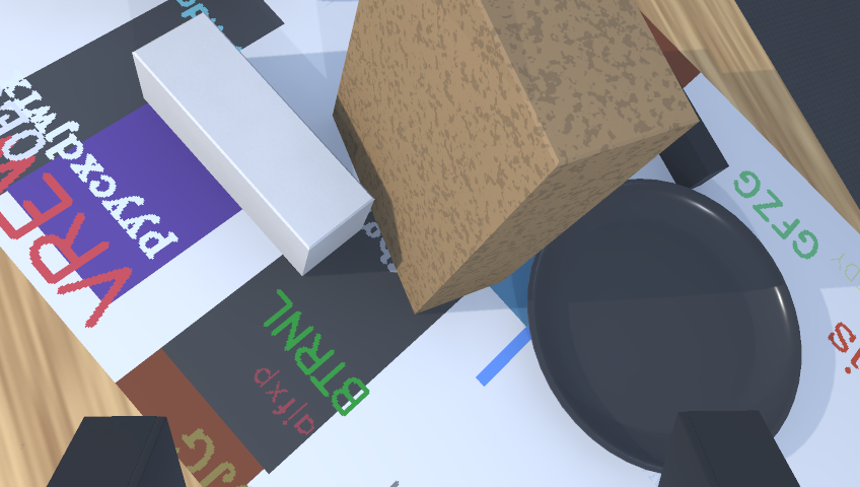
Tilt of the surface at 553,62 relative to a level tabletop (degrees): 0 degrees
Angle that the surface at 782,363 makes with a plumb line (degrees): 53 degrees
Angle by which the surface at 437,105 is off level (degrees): 90 degrees
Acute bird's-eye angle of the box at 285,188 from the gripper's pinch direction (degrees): 47 degrees
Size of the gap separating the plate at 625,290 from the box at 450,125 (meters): 0.008m
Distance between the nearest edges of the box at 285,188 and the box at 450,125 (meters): 0.007m
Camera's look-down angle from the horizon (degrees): 66 degrees
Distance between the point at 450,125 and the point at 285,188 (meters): 0.085m
